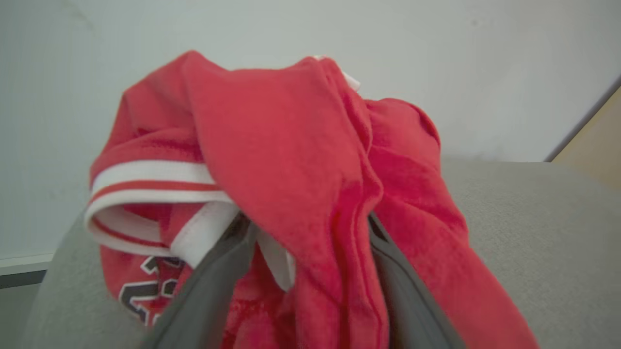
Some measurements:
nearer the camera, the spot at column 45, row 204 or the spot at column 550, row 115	the spot at column 45, row 204
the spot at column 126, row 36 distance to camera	27.6 cm
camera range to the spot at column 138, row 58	29.5 cm
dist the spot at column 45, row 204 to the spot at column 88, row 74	23.6 cm
